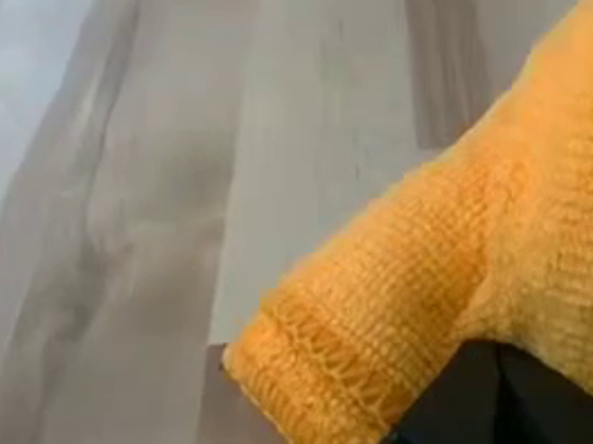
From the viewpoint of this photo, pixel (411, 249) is 10.3 cm away.
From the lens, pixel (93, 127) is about 18.0 cm away.
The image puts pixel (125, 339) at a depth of 13.8 cm.
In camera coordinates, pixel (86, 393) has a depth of 13.3 cm.
